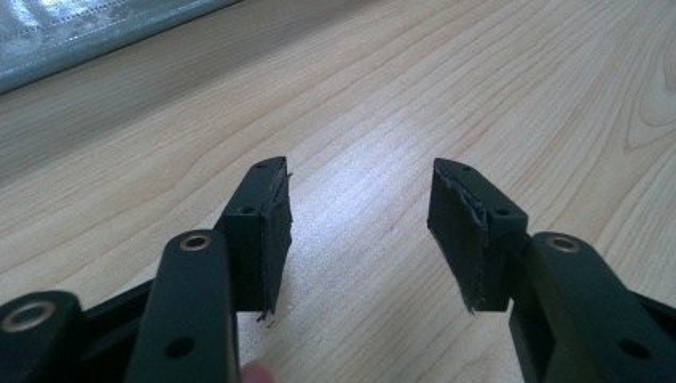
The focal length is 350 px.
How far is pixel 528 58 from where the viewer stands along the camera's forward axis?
0.21m

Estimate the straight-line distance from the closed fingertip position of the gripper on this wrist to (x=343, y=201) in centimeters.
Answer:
3.5

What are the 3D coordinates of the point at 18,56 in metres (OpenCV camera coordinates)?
(-0.140, -0.059, 0.151)

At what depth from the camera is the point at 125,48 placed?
16.6 cm

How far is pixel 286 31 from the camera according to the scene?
188mm

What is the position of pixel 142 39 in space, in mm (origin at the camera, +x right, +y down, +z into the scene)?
(-97, -76, 171)

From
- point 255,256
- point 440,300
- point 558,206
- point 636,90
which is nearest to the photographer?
point 255,256

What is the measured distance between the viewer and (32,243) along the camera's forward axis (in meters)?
0.12

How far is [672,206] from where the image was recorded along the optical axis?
16.2 centimetres

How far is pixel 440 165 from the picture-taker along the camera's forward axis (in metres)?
0.10

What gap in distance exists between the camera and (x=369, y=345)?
115mm

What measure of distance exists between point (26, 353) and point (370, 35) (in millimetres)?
195

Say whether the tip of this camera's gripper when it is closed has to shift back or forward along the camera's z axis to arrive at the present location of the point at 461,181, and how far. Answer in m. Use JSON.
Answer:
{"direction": "back", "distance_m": 0.017}

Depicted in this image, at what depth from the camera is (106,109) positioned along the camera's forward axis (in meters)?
0.15

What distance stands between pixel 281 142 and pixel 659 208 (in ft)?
0.58

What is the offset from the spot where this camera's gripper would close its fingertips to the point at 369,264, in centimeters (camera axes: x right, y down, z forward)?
(0.7, 3.2, 2.2)

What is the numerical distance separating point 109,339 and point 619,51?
0.979 feet

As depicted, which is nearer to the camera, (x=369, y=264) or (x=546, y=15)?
(x=369, y=264)

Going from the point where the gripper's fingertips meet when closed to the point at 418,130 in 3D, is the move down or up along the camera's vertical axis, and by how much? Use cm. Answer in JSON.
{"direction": "up", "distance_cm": 2.5}

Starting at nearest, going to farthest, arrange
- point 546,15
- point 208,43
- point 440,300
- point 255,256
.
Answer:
point 255,256 → point 440,300 → point 208,43 → point 546,15

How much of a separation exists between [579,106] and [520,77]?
0.04 m

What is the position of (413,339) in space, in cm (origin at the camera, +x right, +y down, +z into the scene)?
(2.6, 5.0, 11.8)

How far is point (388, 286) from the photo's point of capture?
0.413ft

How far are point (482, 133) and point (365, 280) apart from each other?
0.10 meters

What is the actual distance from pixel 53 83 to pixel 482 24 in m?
0.23

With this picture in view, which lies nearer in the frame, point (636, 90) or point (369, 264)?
point (369, 264)
